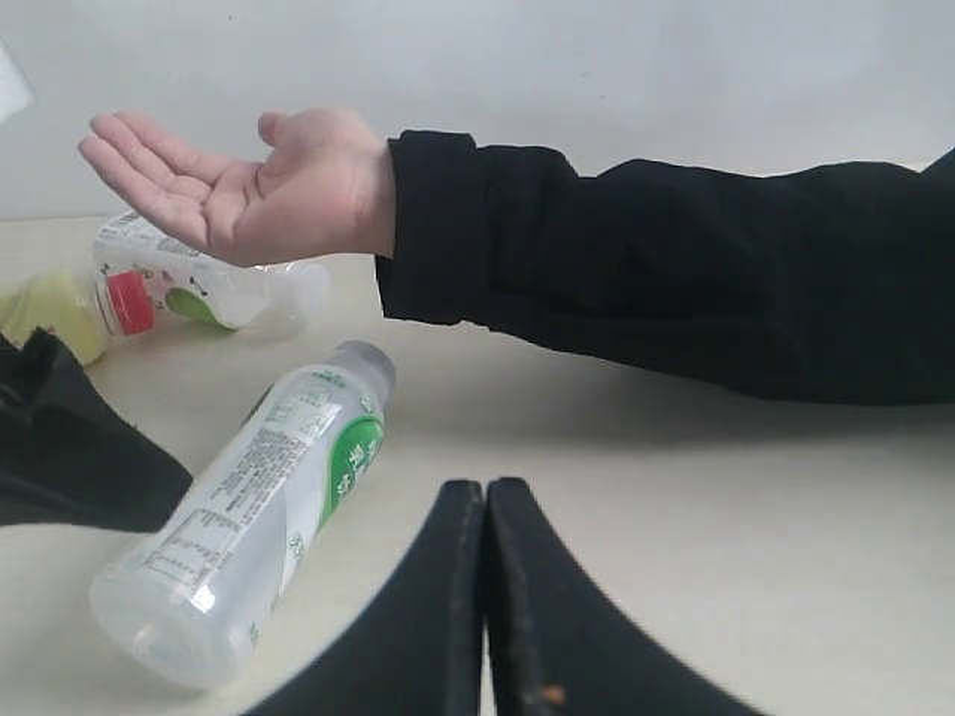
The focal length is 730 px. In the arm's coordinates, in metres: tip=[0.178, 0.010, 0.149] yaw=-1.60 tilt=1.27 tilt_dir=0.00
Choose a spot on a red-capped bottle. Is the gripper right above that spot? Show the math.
Red-capped bottle: pixel (196, 291)
Where the gripper would land: below the picture
Offset right in the picture ≈ -0.182 m
Offset up in the picture ≈ 0.304 m
Picture right, in the arm's axes = (cos(yaw), sin(yaw)) = (cos(-1.60), sin(-1.60)) = (-0.029, -1.000)
Picture up, in the arm's axes = (-sin(yaw), cos(yaw)) = (1.000, -0.029)
Move = offset right × picture right + offset up × picture up = -0.182 × (-0.029, -1.000) + 0.304 × (1.000, -0.029) = (0.309, 0.173) m
New position = tip + move = (0.178, 0.010) + (0.309, 0.173) = (0.487, 0.183) m
Distance to move = √(0.309² + 0.173²) = 0.354 m
Lined up (within 0.02 m)? 0.354 ≥ 0.02, so no
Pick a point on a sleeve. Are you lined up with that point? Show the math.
Sleeve: pixel (672, 254)
Where the gripper would land: below the picture
Offset right in the picture ≈ 0.078 m
Offset up in the picture ≈ 0.186 m
Picture right, in the arm's axes = (cos(yaw), sin(yaw)) = (cos(-1.60), sin(-1.60)) = (-0.029, -1.000)
Picture up, in the arm's axes = (-sin(yaw), cos(yaw)) = (1.000, -0.029)
Move = offset right × picture right + offset up × picture up = 0.078 × (-0.029, -1.000) + 0.186 × (1.000, -0.029) = (0.184, -0.083) m
New position = tip + move = (0.178, 0.010) + (0.184, -0.083) = (0.362, -0.073) m
Distance to move = √(0.184² + (-0.083)²) = 0.202 m
Lined up (within 0.02 m)? 0.202 ≥ 0.02, so no
